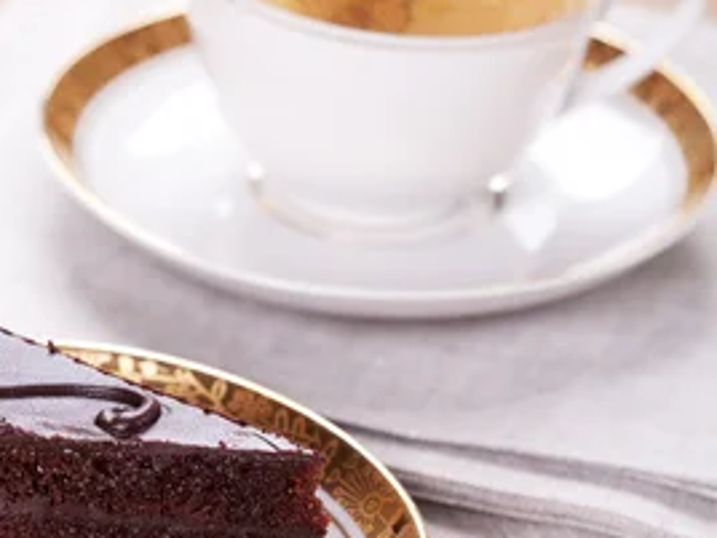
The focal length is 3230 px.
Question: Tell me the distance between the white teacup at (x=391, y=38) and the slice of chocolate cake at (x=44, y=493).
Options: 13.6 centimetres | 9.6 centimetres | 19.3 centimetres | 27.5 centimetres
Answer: 13.6 centimetres

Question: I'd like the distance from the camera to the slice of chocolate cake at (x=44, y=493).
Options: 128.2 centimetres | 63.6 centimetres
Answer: 63.6 centimetres

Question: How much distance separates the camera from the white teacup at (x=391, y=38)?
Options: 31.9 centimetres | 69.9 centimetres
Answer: 69.9 centimetres

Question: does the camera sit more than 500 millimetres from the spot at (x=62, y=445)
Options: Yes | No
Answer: Yes

